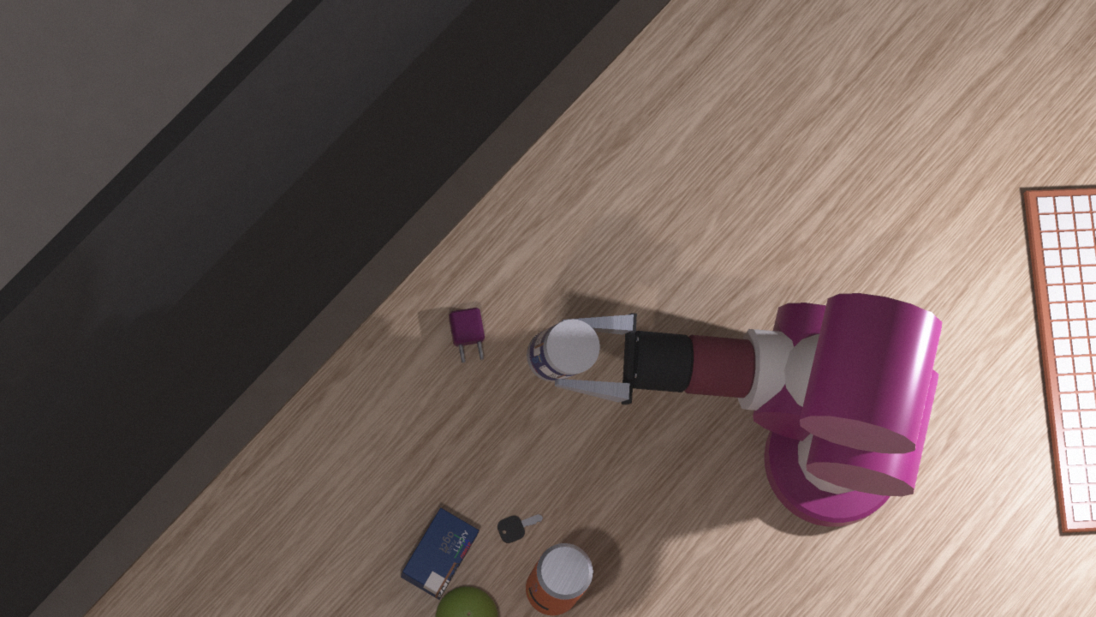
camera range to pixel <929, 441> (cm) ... 253
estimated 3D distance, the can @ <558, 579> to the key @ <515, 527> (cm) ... 15
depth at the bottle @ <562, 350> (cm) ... 230
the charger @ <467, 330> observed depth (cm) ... 249
